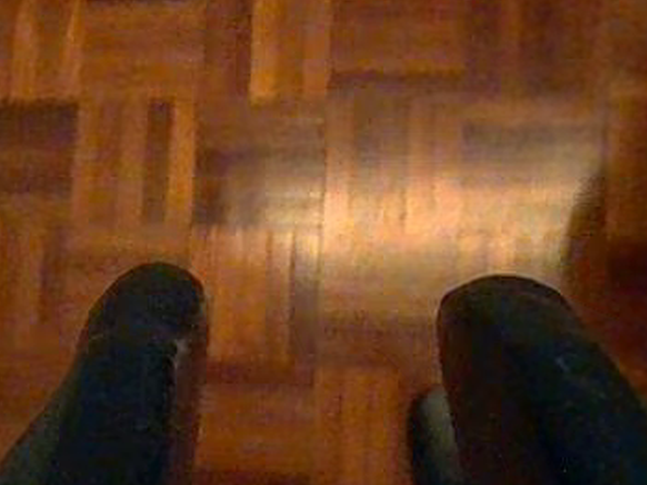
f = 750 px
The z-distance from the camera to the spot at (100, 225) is 28 inches.
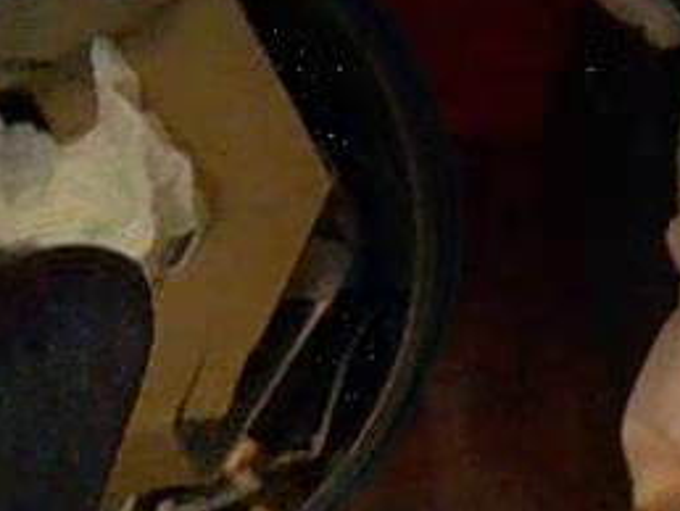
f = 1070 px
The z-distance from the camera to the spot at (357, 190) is 20 inches.
